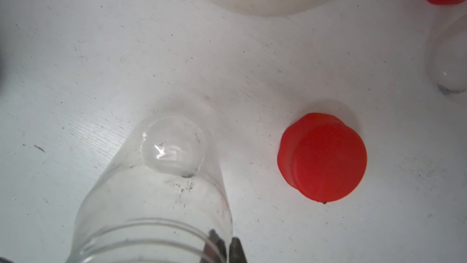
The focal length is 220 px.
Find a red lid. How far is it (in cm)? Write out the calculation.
Location: (322, 151)
Endpoints: (298, 189), (345, 125)
Apparent span = sqrt((345 - 298)^2 + (189 - 125)^2) = 79 px
Real span: about 6.1 cm
Depth = focal length * real span / apparent span = 220 * 6.1 / 79 = 17.0 cm
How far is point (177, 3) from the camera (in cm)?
17.7
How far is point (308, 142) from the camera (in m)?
0.174
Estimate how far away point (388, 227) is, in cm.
22.5
